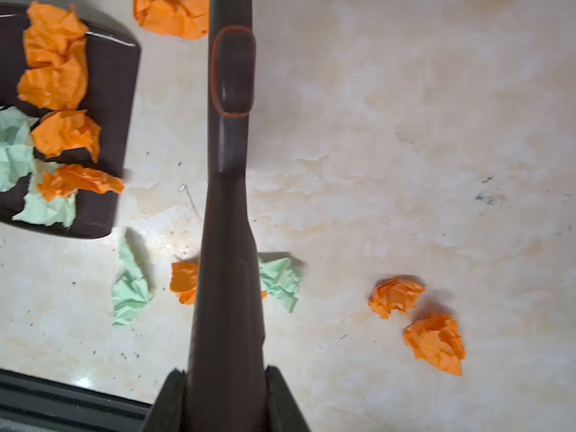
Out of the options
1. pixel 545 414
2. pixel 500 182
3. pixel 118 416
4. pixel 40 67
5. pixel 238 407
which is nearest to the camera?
pixel 238 407

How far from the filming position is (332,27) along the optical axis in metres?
0.262

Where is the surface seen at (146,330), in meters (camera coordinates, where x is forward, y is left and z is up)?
(0.321, 0.146, -0.109)

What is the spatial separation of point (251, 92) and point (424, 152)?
8.76 inches

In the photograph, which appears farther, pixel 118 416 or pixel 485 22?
pixel 118 416

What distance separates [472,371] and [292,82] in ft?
1.082

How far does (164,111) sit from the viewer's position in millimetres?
259

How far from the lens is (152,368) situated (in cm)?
33.6

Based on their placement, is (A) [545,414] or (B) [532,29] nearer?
(B) [532,29]

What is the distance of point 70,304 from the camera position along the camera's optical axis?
0.982 ft

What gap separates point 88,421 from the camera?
0.344 m

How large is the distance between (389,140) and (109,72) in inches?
9.38

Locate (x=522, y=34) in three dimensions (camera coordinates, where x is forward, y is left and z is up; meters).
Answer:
(0.288, -0.175, 0.132)

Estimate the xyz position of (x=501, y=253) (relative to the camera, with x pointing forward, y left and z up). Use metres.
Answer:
(0.349, -0.189, -0.030)

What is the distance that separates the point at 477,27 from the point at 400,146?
0.318 ft

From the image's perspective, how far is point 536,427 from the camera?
425 mm

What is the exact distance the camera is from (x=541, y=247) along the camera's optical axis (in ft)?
1.158

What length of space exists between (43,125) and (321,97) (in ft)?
0.734

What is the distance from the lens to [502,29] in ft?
0.933

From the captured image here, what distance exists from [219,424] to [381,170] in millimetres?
265

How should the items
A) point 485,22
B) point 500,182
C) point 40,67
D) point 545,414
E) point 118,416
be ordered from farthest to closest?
1. point 545,414
2. point 118,416
3. point 500,182
4. point 485,22
5. point 40,67

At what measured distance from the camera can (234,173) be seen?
13.1cm

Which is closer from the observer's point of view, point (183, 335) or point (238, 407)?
point (238, 407)
